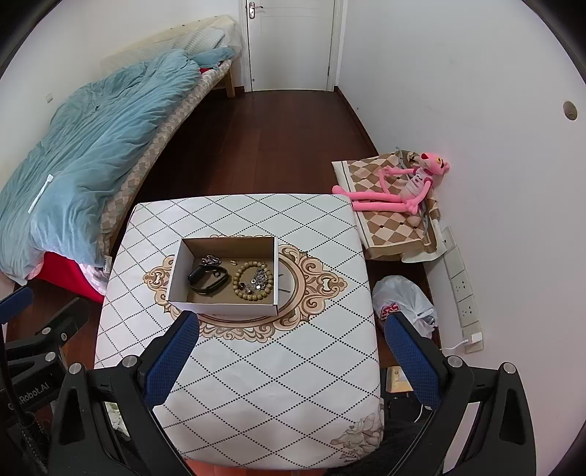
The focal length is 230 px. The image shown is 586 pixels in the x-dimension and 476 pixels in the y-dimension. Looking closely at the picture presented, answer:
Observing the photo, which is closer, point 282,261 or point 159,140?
point 282,261

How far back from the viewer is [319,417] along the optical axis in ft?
0.950

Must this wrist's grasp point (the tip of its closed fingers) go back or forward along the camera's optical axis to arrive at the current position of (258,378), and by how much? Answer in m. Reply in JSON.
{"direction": "forward", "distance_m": 0.195}

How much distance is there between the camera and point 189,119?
64.12 inches

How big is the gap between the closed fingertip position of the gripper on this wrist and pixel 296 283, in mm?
286

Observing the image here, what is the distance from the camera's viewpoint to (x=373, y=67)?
1039mm

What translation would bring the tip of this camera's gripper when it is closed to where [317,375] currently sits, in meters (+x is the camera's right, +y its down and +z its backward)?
(0.041, 0.172, -0.200)

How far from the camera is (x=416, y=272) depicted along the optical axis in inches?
33.61

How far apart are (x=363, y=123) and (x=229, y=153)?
982 millimetres

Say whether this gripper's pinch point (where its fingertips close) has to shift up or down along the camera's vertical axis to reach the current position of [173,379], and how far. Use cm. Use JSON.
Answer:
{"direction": "down", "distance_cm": 2.0}

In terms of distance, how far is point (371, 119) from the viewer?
1.246 m

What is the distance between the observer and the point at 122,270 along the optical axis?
414mm

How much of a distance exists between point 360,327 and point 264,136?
1445mm

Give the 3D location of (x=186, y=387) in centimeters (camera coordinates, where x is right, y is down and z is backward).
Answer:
(-18.0, 24.0, -30.5)

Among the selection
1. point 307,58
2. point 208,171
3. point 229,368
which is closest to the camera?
point 229,368

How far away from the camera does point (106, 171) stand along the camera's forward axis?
0.469 m

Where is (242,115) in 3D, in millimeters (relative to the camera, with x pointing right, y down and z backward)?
(-412, -1128, -1634)

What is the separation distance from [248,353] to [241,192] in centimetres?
94.9

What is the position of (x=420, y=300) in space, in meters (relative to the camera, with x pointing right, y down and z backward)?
(0.447, 0.177, -0.676)

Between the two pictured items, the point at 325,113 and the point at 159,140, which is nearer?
the point at 159,140

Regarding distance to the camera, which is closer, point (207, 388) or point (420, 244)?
point (207, 388)

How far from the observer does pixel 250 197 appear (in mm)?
521

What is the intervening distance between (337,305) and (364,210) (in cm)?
51.8

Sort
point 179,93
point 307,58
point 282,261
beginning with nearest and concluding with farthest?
point 282,261
point 179,93
point 307,58

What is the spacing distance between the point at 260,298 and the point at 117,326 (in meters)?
0.323

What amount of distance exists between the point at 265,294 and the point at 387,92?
1.261m

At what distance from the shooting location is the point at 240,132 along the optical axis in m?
1.473
